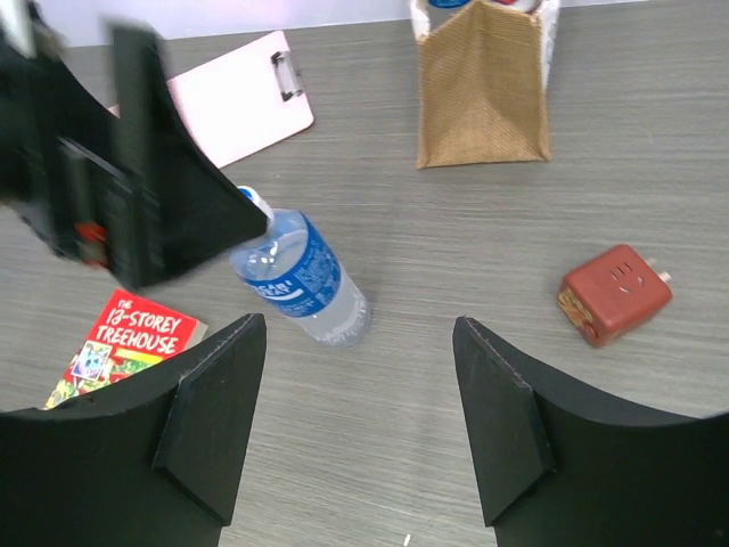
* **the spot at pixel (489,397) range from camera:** 106 mm.
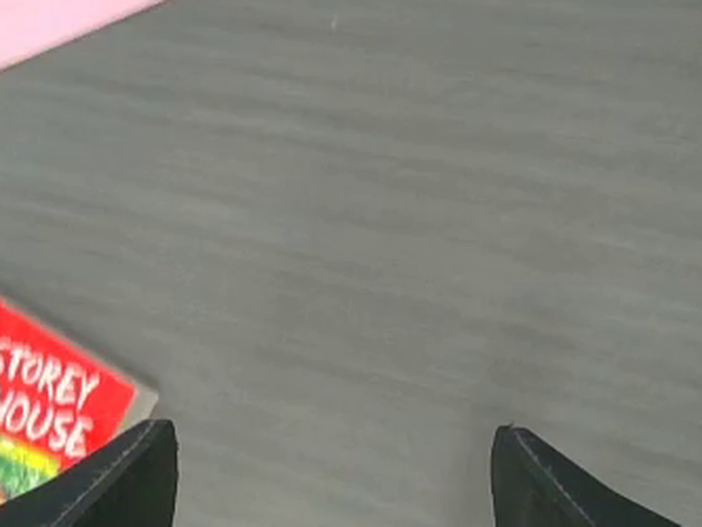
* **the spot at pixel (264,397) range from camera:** 365 mm.
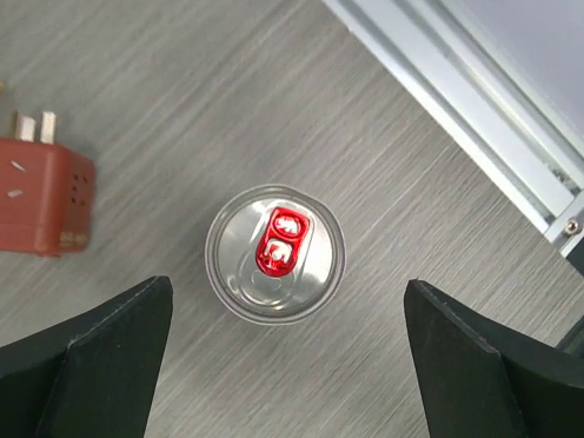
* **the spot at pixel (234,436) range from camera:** 291 mm.
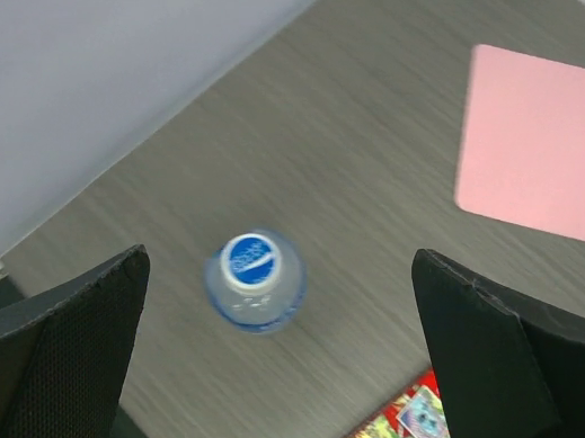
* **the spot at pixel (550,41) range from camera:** 536 mm.
